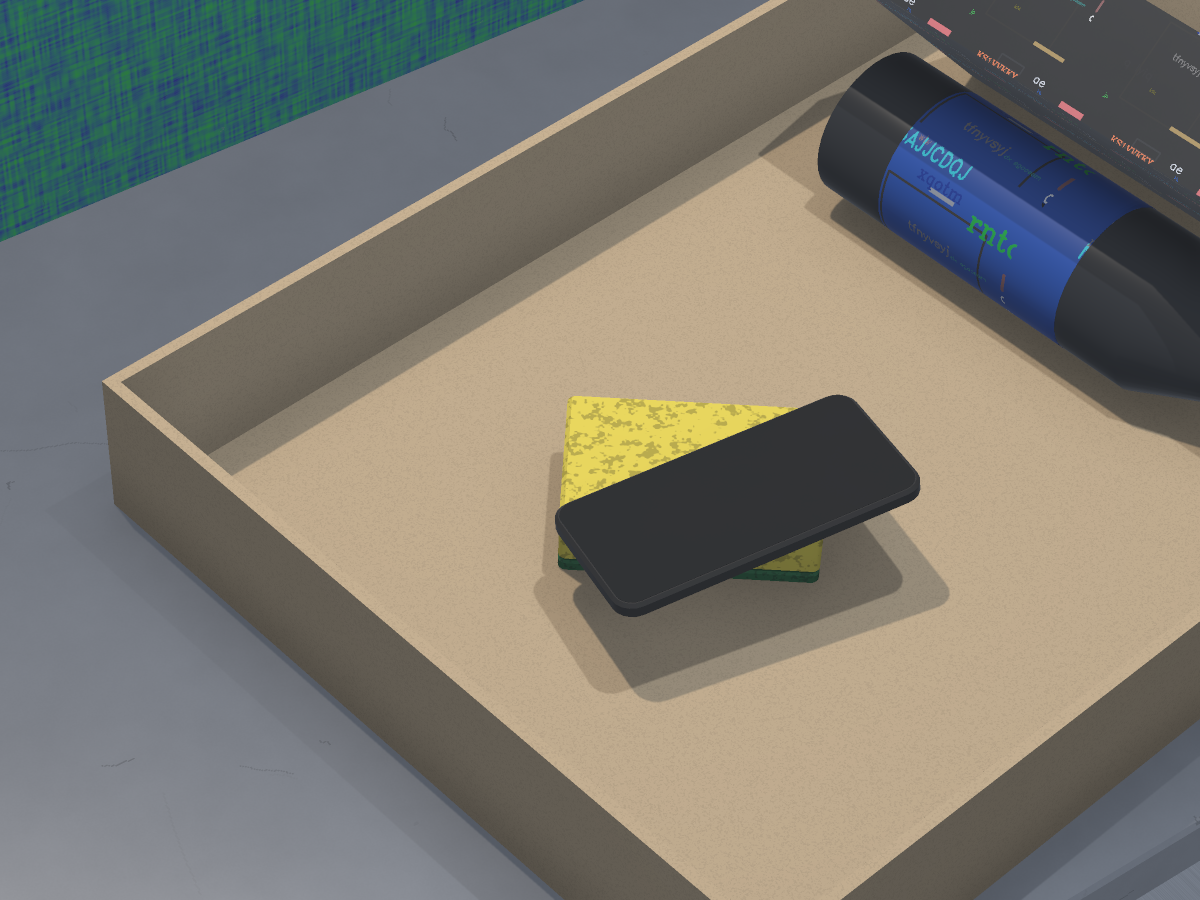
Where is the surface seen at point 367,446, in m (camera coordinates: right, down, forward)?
(-0.104, -0.002, 1.492)

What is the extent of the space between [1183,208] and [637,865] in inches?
20.07

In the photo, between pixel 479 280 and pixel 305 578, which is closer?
pixel 305 578

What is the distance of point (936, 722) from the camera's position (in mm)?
1388

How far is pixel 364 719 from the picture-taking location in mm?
1379

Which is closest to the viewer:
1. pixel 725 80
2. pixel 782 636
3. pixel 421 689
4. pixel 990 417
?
pixel 421 689

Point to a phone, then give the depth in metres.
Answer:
(735, 505), 1.403 metres

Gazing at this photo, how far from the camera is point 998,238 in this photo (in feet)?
5.00

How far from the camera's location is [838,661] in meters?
1.41

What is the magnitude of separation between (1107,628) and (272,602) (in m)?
0.36

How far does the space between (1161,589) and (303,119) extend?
19.62 inches

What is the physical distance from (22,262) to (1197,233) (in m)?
0.56

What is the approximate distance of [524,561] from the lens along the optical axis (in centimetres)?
144.6

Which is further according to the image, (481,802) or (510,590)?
(510,590)

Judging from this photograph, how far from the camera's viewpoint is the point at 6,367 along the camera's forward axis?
1525 mm

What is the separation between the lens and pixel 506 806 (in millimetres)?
1319

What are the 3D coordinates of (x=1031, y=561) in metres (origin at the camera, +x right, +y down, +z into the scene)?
(0.189, 0.049, 1.455)

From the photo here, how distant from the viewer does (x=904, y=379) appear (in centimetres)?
153.4
